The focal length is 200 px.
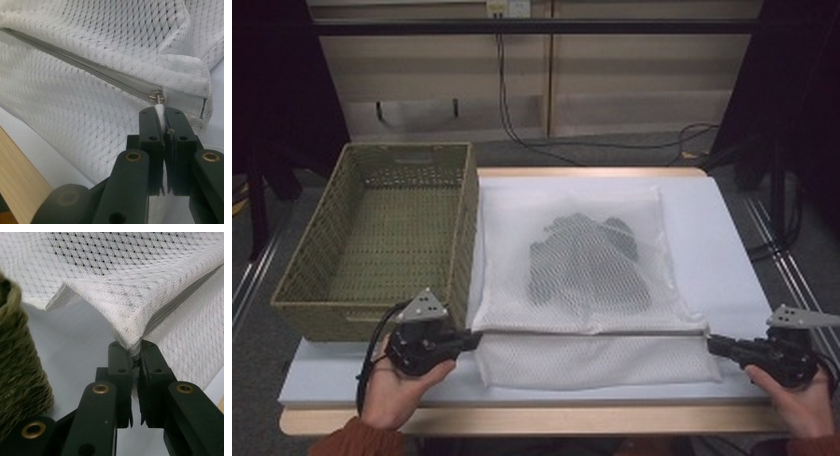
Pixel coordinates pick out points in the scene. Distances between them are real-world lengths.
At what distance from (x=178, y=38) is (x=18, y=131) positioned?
20.0 cm

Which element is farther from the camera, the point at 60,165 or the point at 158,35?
the point at 60,165

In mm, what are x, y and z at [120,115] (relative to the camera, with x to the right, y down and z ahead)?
(7, 2, 143)

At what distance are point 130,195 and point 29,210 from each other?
0.166 meters

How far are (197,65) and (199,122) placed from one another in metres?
0.038

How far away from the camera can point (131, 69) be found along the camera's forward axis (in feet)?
0.451

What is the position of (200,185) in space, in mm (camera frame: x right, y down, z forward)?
(27, 23, 60)

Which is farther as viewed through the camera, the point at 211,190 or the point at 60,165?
the point at 60,165

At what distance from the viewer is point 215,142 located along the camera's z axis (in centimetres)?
14.1

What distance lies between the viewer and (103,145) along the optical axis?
0.470 ft

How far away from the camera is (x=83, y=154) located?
0.156 metres

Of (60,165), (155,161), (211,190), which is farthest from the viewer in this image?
(60,165)

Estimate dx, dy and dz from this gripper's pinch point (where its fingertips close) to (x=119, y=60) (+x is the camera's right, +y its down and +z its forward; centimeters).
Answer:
(-1.9, -4.3, 3.5)

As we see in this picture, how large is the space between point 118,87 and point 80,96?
3.7 cm

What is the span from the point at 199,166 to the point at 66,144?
0.424 ft

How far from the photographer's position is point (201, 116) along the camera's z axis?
12.5 cm

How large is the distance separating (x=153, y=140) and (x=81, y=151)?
93 millimetres

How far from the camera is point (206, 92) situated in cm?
12.1

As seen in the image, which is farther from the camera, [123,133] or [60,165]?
[60,165]

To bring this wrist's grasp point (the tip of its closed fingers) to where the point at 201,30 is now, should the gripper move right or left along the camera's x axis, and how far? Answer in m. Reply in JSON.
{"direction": "right", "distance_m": 0.050}

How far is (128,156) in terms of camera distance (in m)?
0.070

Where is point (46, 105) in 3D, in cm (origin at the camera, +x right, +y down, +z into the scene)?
(-5.9, -0.6, 19.6)

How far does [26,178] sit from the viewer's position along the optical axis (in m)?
0.207

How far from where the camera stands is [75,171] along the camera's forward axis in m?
0.181

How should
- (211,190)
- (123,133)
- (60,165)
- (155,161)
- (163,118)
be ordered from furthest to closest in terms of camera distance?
(60,165), (123,133), (163,118), (155,161), (211,190)

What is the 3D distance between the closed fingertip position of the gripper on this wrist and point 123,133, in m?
0.033

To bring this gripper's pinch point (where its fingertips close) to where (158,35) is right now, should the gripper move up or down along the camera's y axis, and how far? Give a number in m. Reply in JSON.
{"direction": "up", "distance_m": 0.066}
